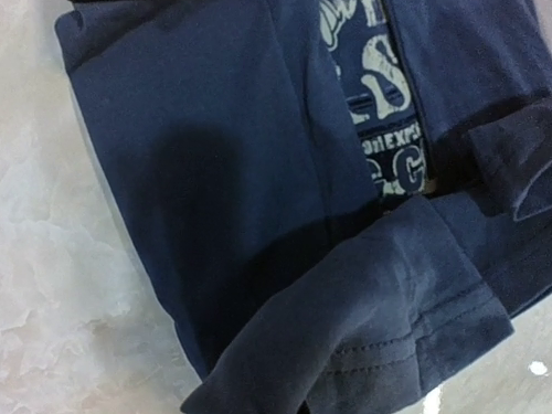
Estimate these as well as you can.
1. Verify: the spot at pixel [25, 74] has smaller depth from the camera than the spot at pixel [330, 410]. Answer in JSON.
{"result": false}
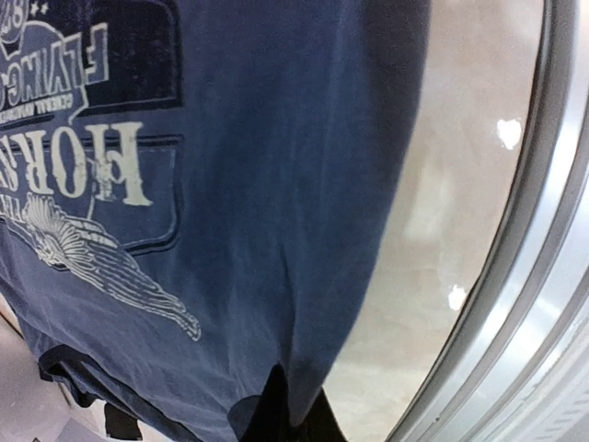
2. Verify: the spot at pixel [161, 68] has smaller depth from the camera than the spot at pixel [444, 58]. Answer in JSON.
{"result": false}
